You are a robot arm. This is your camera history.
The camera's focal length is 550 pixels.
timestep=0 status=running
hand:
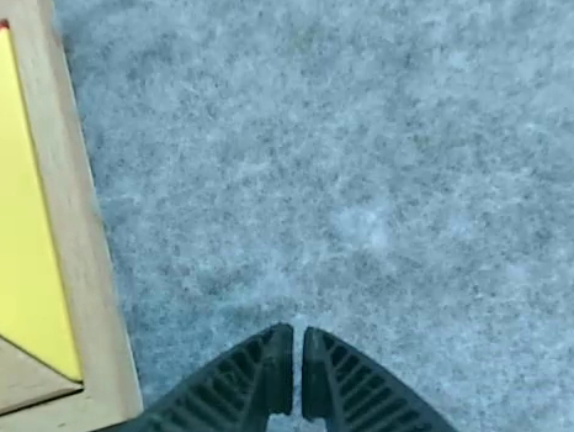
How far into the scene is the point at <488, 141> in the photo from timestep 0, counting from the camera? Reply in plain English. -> Depth: 0.138 metres.
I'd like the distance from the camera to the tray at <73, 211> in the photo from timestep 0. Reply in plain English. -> Approximately 0.145 metres.
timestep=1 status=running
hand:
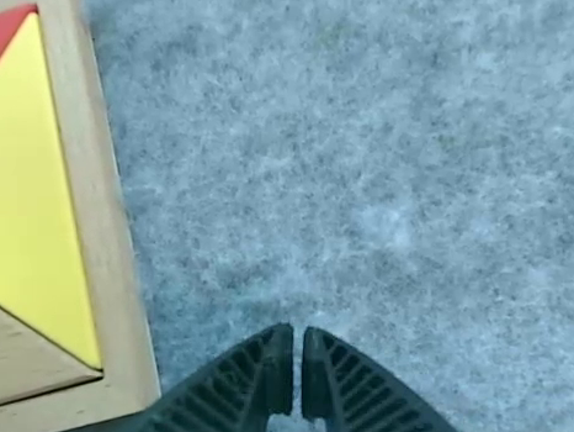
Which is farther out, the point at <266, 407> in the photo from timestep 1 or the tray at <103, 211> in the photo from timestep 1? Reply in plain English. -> Probably the tray at <103, 211> in the photo from timestep 1.
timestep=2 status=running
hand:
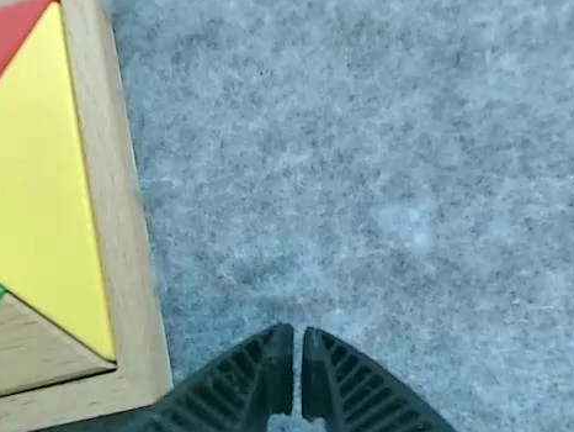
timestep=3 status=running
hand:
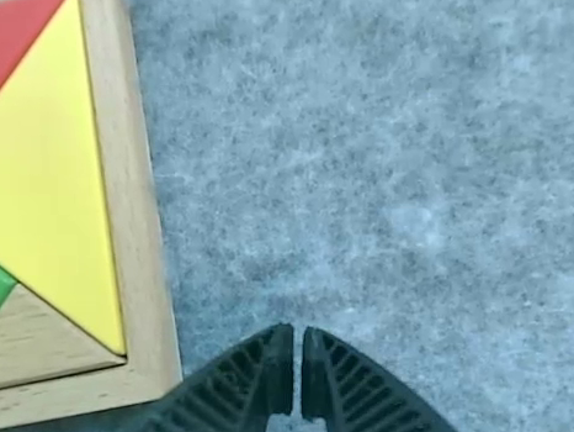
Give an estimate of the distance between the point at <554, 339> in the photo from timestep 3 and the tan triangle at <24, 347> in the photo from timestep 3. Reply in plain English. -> My estimate is 0.128 metres.
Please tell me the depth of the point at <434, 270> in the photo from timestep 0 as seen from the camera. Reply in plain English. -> Close to 0.135 metres.
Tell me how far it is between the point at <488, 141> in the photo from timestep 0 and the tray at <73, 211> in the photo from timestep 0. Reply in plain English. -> roughly 0.106 metres
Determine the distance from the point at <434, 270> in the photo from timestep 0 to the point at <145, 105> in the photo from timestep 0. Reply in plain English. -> It's about 0.089 metres.
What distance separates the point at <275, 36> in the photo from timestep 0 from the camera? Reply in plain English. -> Around 0.154 metres.
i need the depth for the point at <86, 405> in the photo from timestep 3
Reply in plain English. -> That's 0.136 metres.
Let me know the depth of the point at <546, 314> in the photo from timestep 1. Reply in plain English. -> Maybe 0.129 metres.
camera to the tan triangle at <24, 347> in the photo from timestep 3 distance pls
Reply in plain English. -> That's 0.139 metres.
